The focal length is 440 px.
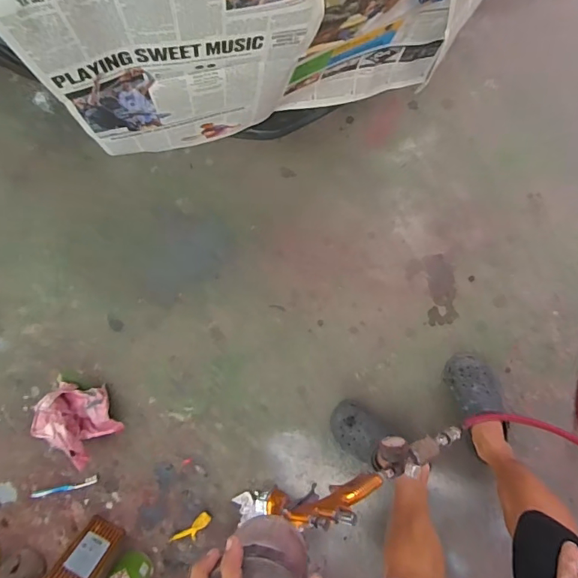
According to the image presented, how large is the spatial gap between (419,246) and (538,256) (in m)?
0.280

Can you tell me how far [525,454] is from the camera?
112.0cm

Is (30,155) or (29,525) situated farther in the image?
(29,525)

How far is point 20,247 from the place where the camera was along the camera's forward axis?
1173 millimetres

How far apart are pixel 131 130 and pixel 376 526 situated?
3.661ft

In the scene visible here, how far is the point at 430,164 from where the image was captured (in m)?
1.031

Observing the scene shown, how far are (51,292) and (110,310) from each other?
0.165 meters

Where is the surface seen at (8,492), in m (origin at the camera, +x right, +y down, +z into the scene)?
(-0.838, 0.608, 1.317)

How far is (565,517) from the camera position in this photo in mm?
736

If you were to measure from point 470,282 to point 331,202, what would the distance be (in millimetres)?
391

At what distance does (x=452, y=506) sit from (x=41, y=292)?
124.4 centimetres

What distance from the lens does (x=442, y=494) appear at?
1159 millimetres

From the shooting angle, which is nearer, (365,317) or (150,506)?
(365,317)

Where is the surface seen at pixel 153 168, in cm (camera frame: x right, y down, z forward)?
(-33.3, -29.6, 108.1)

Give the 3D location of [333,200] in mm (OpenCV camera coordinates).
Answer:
(108, -217, 1084)

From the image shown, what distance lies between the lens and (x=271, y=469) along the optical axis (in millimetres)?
1188

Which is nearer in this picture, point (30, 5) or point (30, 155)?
point (30, 5)

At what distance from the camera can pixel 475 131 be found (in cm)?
102.8

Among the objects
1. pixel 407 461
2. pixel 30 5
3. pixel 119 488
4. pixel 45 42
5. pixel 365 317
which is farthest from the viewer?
pixel 119 488

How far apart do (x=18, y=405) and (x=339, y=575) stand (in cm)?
101.4

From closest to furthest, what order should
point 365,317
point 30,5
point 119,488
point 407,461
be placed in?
point 30,5 → point 407,461 → point 365,317 → point 119,488

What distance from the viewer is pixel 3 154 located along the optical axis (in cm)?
110.6

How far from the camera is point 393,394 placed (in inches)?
44.21
